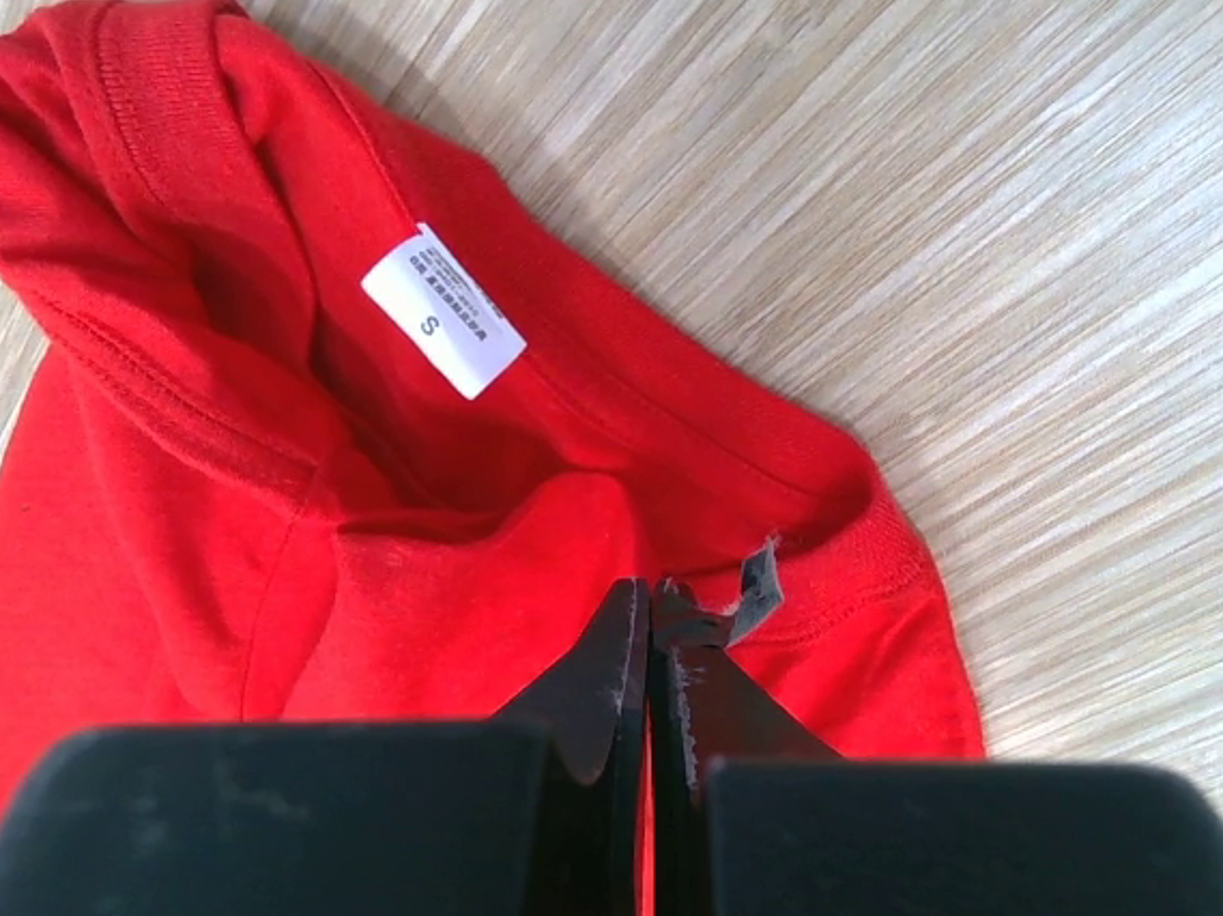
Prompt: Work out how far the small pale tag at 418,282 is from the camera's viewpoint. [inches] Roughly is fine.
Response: 5 in

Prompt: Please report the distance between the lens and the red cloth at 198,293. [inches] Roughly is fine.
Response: 7 in

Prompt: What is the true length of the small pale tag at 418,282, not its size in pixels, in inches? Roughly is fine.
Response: 1 in

